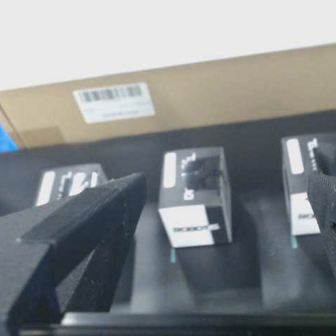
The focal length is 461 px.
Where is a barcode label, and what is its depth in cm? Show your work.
Location: (115, 102)
Edge pixels: (78, 107), (152, 98)
Apparent size = √((152 − 78)² + (107 − 98)²) = 75 px
True size ≈ 7.2 cm
Distance = focal length × true size / apparent size = 461 × 7.2 / 75 = 44.3 cm
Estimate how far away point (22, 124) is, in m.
0.454
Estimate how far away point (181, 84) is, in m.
0.428
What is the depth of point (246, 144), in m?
0.445
